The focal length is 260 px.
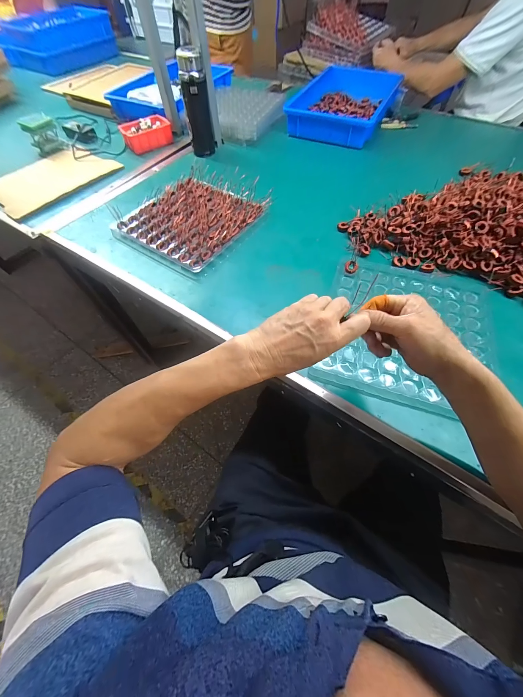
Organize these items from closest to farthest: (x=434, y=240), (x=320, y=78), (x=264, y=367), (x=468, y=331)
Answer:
1. (x=264, y=367)
2. (x=468, y=331)
3. (x=434, y=240)
4. (x=320, y=78)

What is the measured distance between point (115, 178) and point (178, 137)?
0.914 feet

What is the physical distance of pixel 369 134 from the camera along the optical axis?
81.2 cm

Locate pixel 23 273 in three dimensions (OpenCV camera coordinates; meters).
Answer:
(-1.506, -0.476, 1.644)

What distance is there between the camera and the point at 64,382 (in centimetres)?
121.5

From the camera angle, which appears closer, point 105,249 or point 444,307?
point 444,307

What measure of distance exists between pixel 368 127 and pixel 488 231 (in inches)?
21.20

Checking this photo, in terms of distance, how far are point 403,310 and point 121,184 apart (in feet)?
2.890

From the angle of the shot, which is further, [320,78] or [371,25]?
[371,25]

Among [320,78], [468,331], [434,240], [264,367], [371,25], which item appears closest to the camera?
[264,367]

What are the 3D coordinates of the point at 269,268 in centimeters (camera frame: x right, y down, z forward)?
(1.8, -17.9, 58.3)

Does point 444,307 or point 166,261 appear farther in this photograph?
point 166,261

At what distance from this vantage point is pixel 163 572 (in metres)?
0.852

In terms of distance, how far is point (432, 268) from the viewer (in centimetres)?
54.0

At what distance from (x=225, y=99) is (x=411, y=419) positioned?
3.981ft

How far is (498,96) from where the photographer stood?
85.2cm

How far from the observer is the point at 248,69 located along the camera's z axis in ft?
4.372

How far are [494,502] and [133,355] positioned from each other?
1.373m

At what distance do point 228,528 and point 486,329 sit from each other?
0.572 meters

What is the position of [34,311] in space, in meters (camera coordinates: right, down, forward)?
(-1.259, -0.203, 1.441)

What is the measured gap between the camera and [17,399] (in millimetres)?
1187

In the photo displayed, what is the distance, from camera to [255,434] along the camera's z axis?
2.038 ft

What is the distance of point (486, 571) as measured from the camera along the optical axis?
0.823 m
